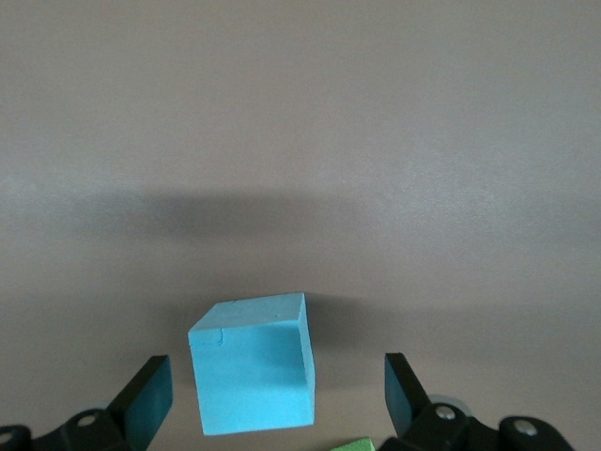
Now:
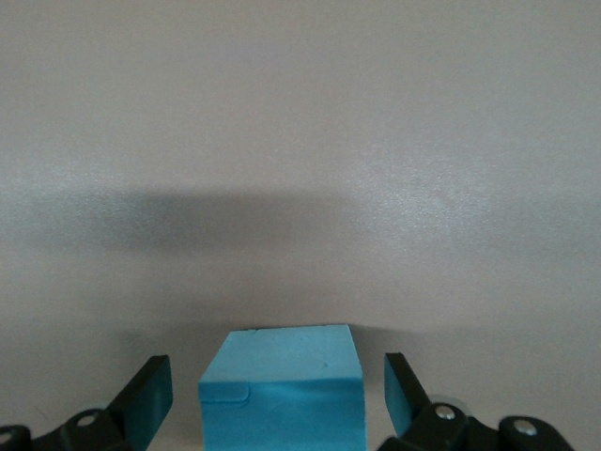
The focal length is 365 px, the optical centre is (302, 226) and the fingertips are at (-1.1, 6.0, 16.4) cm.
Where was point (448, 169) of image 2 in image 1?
[386, 176]
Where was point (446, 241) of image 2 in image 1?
[385, 232]
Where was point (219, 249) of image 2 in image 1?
[213, 237]
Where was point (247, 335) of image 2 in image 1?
[228, 304]
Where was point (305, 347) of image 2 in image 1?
[266, 307]
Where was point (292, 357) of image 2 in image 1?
[255, 314]
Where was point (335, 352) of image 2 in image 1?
[286, 308]
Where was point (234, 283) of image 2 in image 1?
[224, 263]
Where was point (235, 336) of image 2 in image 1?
[219, 305]
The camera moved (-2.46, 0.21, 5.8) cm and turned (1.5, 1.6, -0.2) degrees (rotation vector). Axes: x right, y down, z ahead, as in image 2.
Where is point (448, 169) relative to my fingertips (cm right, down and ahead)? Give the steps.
Match in image 1: (386, 176)
Lens distortion: small
Without the rotation = (386, 176) rotated by (-1.5, -1.6, 0.2) degrees = (375, 186)
Disparity in x = 375 - 448 = -73 px
Pixels from centre = 375 - 302 = 73 px
Depth = (focal length * move right - pixels from centre * move ahead) / disparity = (365 * (-2.46) - 73 * 5.8) / (-73) = (-897.9 - 423.4) / (-73) = -1321.3 / (-73) = 18.1 cm
Right of the camera = (x - centre x) * depth / focal length = (448 - 302) * 18.1 / 365 = 7.2 cm
Down from the camera = (y - centre y) * depth / focal length = (169 - 226) * 18.1 / 365 = -2.8 cm
From the fingertips = (right, down, depth) - fingertips = (7.2, -2.8, 18.1) - (-1.1, 6.0, 16.4) = (8.3, -8.8, 1.7) cm
If I closed now, would that point be between the fingertips? no
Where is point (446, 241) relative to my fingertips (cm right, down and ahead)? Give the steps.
Match in image 1: (385, 232)
Lens distortion: small
Without the rotation = (385, 232) rotated by (-1.5, -1.6, 0.2) degrees = (374, 242)
Disparity in x = 374 - 446 = -72 px
Pixels from centre = 374 - 302 = 72 px
Depth = (focal length * move right - pixels from centre * move ahead) / disparity = (365 * (-2.46) - 72 * 5.8) / (-72) = (-897.9 - 417.6) / (-72) = -1315.5 / (-72) = 18.3 cm
Right of the camera = (x - centre x) * depth / focal length = (446 - 302) * 18.3 / 365 = 7.2 cm
Down from the camera = (y - centre y) * depth / focal length = (241 - 226) * 18.3 / 365 = 0.8 cm
From the fingertips = (right, down, depth) - fingertips = (7.2, 0.8, 18.3) - (-1.1, 6.0, 16.4) = (8.3, -5.2, 1.9) cm
If I closed now, would that point be between the fingertips? no
